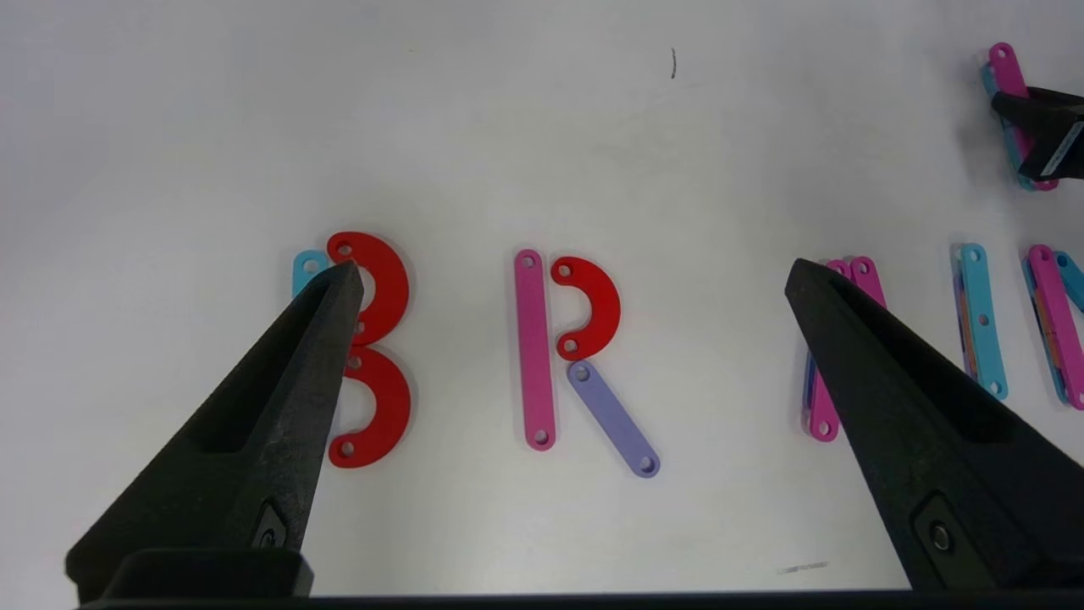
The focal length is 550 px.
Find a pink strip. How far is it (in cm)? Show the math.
Location: (539, 426)
Opposite edges: (528, 249), (541, 450)
Apparent span = √((541 − 528)² + (450 − 249)²) = 201 px
True span ≈ 13.0 cm
Depth = focal length × true span / apparent span = 550 × 13.0 / 201 = 35.6 cm
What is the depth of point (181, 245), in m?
0.334
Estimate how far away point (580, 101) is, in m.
0.399
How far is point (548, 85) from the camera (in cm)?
39.7
